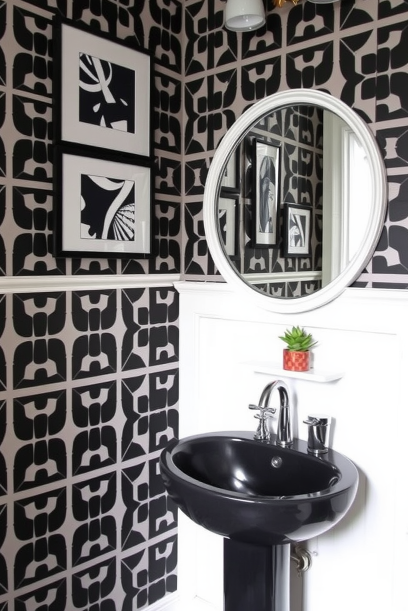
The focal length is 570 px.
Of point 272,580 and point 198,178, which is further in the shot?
point 198,178

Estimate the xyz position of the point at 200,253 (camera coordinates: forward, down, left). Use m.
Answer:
(2.06, -0.19, 0.01)

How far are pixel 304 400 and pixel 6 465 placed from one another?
0.91 meters

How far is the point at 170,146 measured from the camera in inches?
81.1

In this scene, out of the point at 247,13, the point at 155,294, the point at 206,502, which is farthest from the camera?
the point at 155,294

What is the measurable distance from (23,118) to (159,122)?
1.83ft

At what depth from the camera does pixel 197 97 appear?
2.05 metres

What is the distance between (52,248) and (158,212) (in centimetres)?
48

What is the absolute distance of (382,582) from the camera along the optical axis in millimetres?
1633

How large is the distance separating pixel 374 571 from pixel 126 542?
83 centimetres

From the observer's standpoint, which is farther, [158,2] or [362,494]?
[158,2]

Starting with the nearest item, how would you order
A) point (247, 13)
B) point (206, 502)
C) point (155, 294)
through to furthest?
1. point (206, 502)
2. point (247, 13)
3. point (155, 294)

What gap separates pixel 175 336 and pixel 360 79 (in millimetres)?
1078

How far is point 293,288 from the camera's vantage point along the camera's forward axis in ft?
5.83

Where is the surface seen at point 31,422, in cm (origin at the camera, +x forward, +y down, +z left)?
(166, 34, 51)

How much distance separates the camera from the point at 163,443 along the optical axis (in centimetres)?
210

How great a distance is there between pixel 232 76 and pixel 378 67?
537 millimetres

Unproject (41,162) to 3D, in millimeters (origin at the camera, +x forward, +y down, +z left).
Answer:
(1649, -419, 475)

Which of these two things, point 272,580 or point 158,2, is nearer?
point 272,580

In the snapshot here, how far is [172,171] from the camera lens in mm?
2073

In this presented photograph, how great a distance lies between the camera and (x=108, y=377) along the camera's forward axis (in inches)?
74.0

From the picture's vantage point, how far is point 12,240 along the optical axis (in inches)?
62.4

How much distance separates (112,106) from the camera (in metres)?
1.82
